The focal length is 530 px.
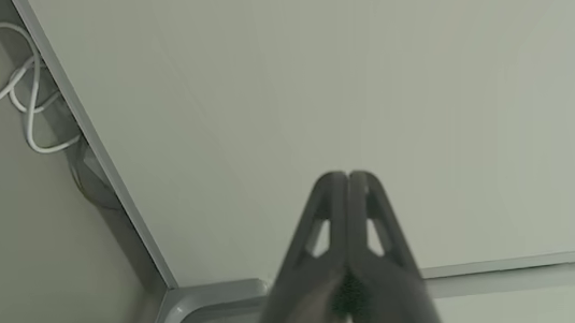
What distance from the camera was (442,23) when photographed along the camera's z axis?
0.653m

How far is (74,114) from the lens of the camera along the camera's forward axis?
81.1cm

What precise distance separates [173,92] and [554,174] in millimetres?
573

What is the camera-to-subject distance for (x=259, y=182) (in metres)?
0.840

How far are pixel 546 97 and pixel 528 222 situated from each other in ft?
0.751

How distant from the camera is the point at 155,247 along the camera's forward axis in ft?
3.105

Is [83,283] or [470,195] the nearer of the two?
[470,195]

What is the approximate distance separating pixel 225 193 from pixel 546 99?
0.505m

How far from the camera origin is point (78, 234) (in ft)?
2.902

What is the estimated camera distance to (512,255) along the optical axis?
2.806ft

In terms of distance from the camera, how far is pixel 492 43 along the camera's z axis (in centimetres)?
65.6

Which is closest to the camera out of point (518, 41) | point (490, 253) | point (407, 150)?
point (518, 41)

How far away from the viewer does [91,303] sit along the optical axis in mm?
886

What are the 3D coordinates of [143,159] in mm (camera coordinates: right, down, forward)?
(-216, -4, 843)

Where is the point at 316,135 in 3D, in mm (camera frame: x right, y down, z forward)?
(44, -38, 774)

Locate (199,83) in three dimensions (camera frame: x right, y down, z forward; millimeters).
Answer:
(-120, -110, 753)

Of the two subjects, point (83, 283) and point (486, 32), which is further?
point (83, 283)

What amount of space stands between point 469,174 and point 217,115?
385 millimetres

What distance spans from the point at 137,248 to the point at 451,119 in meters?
0.637

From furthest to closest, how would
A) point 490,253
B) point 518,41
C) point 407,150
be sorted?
1. point 490,253
2. point 407,150
3. point 518,41

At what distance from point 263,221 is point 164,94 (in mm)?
261

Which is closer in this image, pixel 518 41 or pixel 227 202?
pixel 518 41

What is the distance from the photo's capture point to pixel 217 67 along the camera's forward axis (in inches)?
28.94
